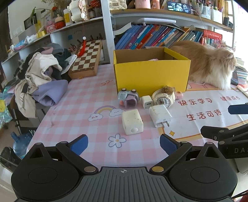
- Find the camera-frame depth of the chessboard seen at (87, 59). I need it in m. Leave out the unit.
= 0.545
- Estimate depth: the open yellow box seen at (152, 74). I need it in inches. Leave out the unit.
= 12.5
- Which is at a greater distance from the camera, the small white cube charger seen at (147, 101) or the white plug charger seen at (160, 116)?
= small white cube charger
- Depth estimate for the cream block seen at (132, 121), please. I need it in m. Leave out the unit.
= 0.248
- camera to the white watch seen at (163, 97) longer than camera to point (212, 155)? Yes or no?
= Yes.
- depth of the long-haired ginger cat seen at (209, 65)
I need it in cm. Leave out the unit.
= 37.5
